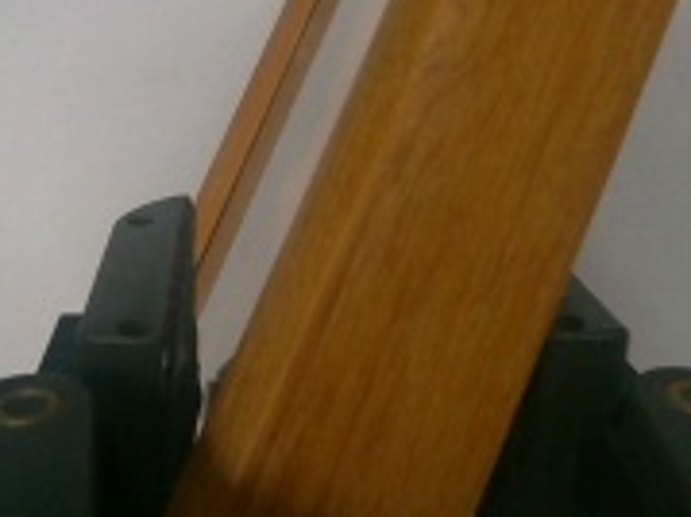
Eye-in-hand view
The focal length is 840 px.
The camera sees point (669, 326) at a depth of 17 cm.
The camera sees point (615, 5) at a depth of 7 cm.
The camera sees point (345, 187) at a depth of 7 cm.
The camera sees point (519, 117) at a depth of 7 cm.
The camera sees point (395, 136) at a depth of 7 cm.
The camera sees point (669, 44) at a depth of 18 cm.
